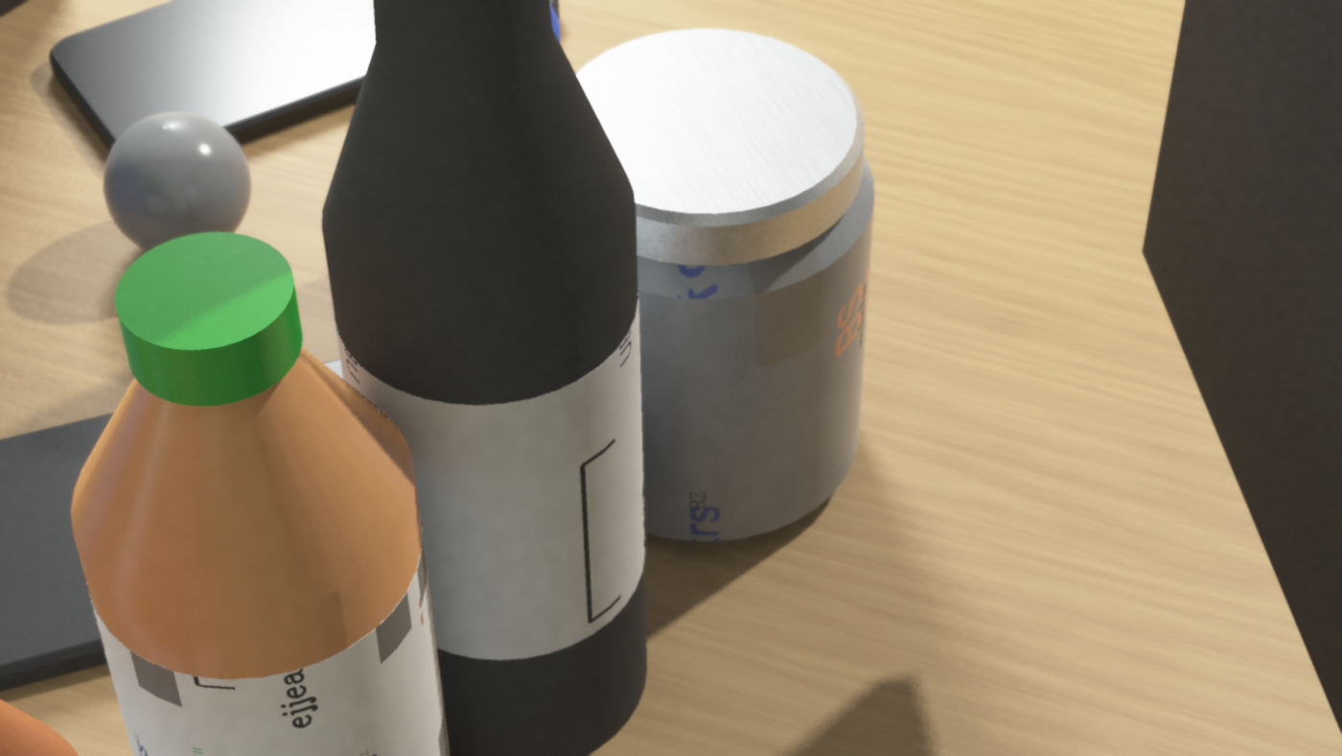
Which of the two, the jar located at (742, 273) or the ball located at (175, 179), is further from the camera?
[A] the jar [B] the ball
B
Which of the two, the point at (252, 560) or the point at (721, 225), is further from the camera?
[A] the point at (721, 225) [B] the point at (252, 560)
A
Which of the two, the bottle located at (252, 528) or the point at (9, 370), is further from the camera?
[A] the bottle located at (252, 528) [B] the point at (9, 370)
B
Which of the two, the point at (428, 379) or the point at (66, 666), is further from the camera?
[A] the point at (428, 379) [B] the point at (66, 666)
B
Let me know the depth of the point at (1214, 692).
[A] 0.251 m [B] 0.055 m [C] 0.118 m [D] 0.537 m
D
